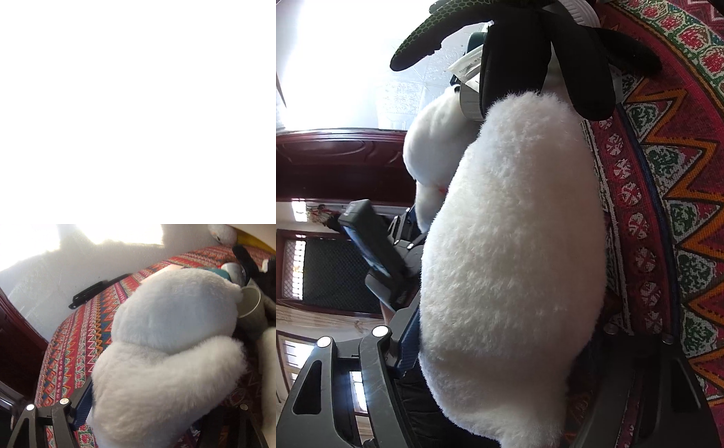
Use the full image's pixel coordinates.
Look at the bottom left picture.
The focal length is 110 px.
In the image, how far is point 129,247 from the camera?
0.414 metres

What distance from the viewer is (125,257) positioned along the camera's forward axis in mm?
447

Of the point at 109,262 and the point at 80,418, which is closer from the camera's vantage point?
the point at 80,418

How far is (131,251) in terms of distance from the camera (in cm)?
43.3

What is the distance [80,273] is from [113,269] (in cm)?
17.2

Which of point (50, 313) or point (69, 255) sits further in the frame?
point (50, 313)

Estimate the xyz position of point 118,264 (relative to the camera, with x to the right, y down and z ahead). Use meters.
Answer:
(-0.102, -0.375, 0.463)

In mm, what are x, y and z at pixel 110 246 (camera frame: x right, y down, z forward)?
(-136, -449, 388)

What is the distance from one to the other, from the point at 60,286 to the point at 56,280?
0.043 metres

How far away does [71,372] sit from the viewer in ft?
0.758

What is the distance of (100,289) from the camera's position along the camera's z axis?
50.9 centimetres

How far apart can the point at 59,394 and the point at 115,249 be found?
0.623m

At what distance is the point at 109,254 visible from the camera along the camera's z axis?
1.359 feet

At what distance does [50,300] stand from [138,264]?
0.523m

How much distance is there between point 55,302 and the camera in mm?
460

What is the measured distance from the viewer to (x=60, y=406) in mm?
62

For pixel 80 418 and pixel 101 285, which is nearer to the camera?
pixel 80 418

